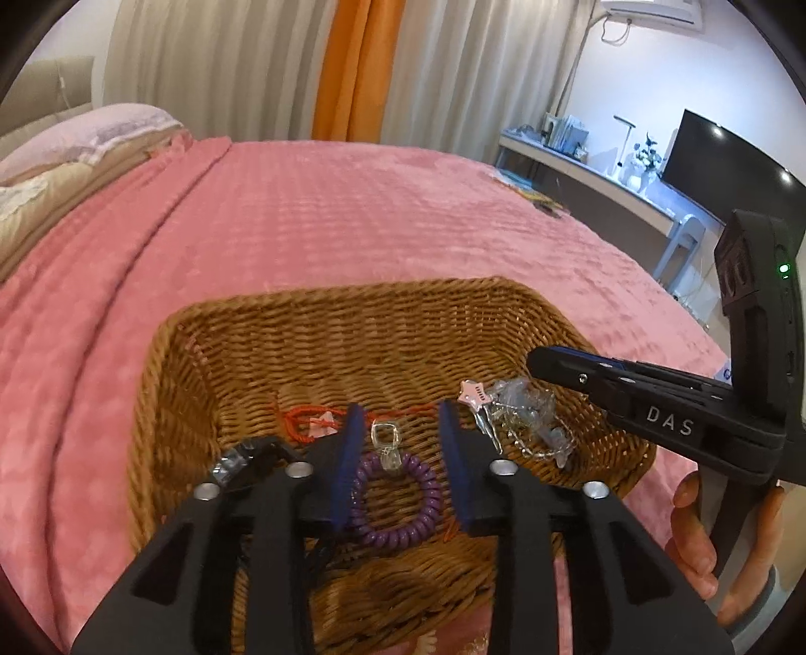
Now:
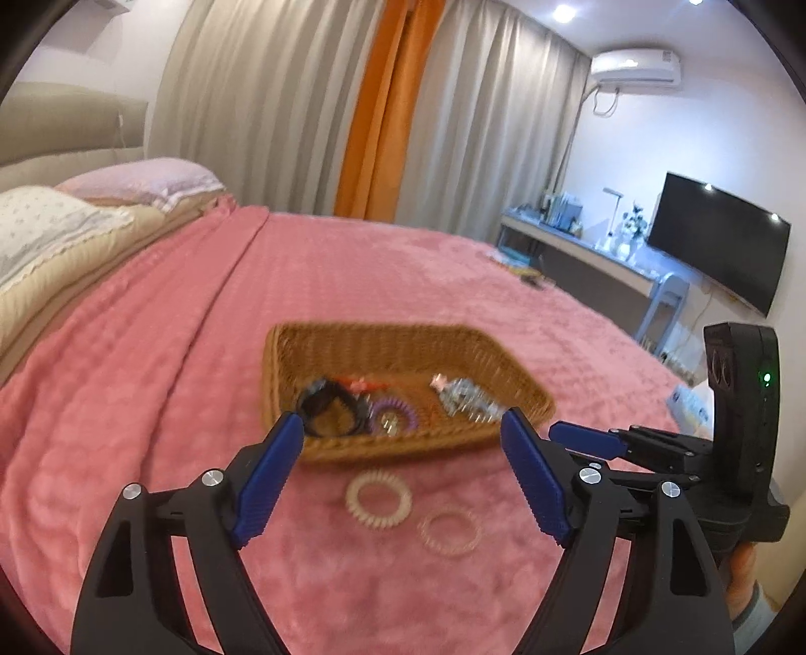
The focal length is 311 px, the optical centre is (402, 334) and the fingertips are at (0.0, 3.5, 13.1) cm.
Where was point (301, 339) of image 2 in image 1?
[220, 332]
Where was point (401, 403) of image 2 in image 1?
[406, 456]
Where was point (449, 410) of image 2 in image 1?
[497, 451]
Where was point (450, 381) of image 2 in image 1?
[490, 388]
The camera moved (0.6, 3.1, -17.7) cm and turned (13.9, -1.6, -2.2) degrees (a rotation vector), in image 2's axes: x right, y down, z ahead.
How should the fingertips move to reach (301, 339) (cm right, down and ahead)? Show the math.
In image 1: (220, 332)
Lens distortion: too large to triangulate
Depth by eye: about 34.3 cm
Right of the camera: about -11.6 cm
Down from the camera: about 0.6 cm
From the fingertips = (right, down, depth) - fingertips = (-11.6, 0.6, 34.3) - (0.0, 3.5, 13.1) = (-11.6, -2.9, 21.2) cm
Between the fingers? no
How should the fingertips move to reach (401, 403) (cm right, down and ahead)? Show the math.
In image 1: (406, 456)
Lens distortion: small
Corrected for the turn = (406, 456) rotated by (-13.9, 1.6, 2.2) degrees = (409, 555)
Shift in y = 555 - 403 = 152 px
Pixels from centre = 555 - 334 = 221 px
Depth = (focal length * move down - pixels from centre * move ahead) / shift = (311 * 3.1 - 221 * (-17.7)) / 152 = (964.1 - (-3911.7)) / 152 = 4875.8 / 152 = 32.1 cm
Right of the camera = (x - centre x) * depth / focal length = (401 - 402) * 32.1 / 311 = -0.1 cm
Down from the camera = (y - centre y) * depth / focal length = (403 - 334) * 32.1 / 311 = 7.1 cm
From the fingertips = (right, down, depth) - fingertips = (-0.1, 7.1, 32.1) - (0.0, 3.5, 13.1) = (-0.1, 3.6, 19.0) cm
Between the fingers? no
